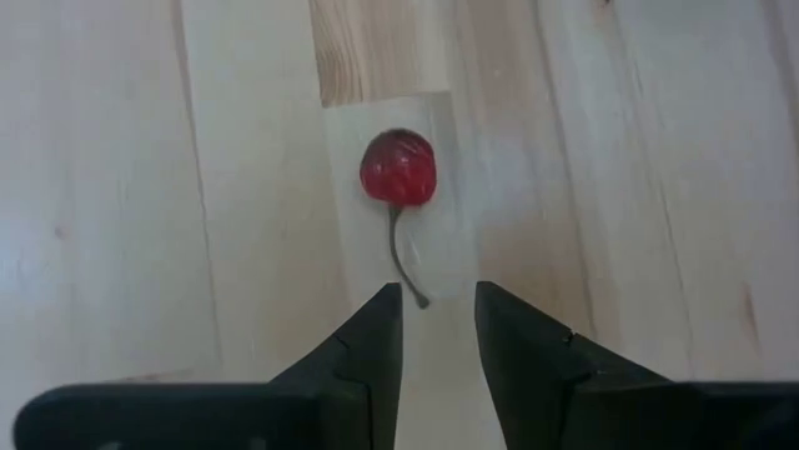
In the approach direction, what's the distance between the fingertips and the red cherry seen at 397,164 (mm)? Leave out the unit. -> 24
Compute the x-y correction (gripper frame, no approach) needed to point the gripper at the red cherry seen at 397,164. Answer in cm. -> 1.2 left; 3.1 up
